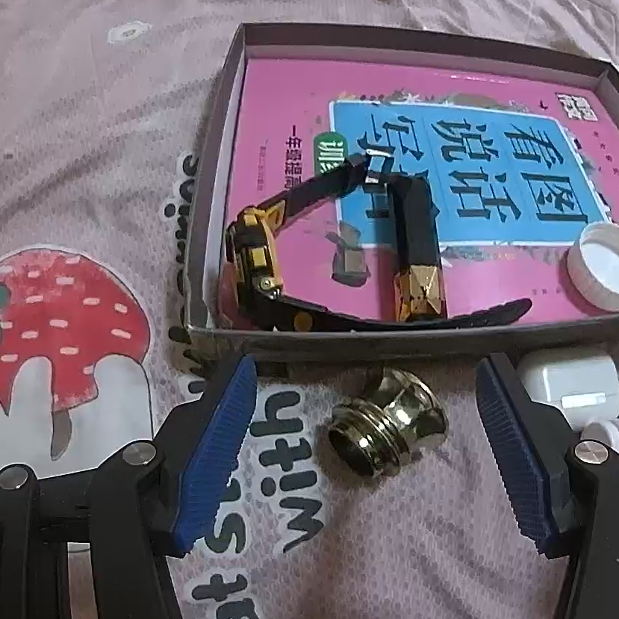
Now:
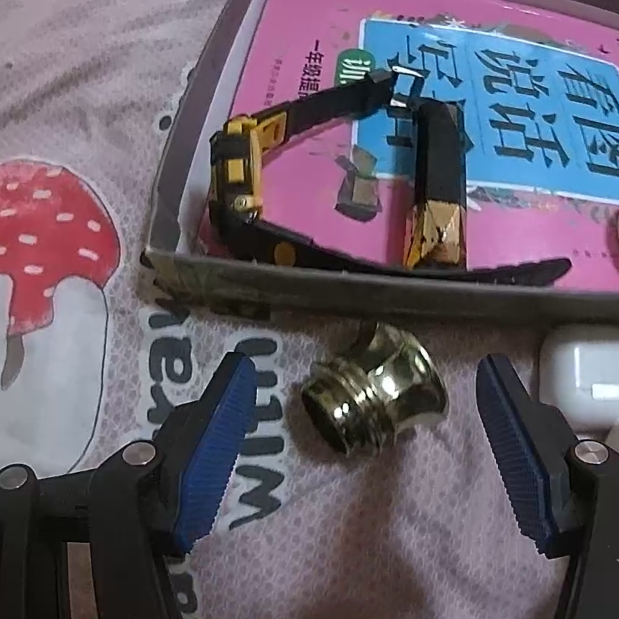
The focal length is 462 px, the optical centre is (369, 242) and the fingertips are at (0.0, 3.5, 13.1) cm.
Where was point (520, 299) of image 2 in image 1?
[494, 335]
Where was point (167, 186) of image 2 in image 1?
[194, 272]
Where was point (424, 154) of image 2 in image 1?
[402, 226]
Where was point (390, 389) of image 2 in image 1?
[403, 418]
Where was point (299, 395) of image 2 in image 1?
[325, 434]
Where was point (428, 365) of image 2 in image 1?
[430, 396]
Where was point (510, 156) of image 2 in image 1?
[471, 216]
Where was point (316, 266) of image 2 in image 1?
[330, 329]
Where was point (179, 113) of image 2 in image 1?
[187, 204]
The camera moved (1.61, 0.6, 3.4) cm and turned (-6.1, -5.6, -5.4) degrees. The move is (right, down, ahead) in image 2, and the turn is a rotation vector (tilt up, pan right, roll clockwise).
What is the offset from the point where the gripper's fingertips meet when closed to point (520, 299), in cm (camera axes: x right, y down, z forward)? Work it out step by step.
In image 1: (494, 335)
Lens distortion: too large to triangulate
Depth by eye ≈ 14.2 cm
Right of the camera ≈ 4.9 cm
Down from the camera ≈ 1.8 cm
From the fingertips = (right, down, depth) - fingertips = (4.9, 1.8, 14.2) - (0.0, 3.5, 13.1) = (4.9, -1.7, 1.1) cm
Between the fingers? maybe
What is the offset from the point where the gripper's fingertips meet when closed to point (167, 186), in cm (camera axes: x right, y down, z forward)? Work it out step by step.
In image 1: (194, 272)
Lens distortion: large, but it has little effect on this depth
With the camera's turn undone = (194, 272) rotated by (6.1, 5.6, 5.4) degrees = (244, 209)
Disparity in x = 244 - 167 = 77 px
Pixels from centre = 244 - 369 = -125 px
Depth = (focal length × move right - pixels from centre × move ahead) / disparity = (462 × 1.61 - (-125) × 3.4) / 77 = (743.82 - (-425)) / 77 = 1168.82 / 77 = 15.2 cm
Right of the camera ≈ -7.1 cm
Down from the camera ≈ -2.0 cm
From the fingertips = (right, down, depth) - fingertips = (-7.1, -2.0, 15.2) - (0.0, 3.5, 13.1) = (-7.1, -5.5, 2.1) cm
Between the fingers? no
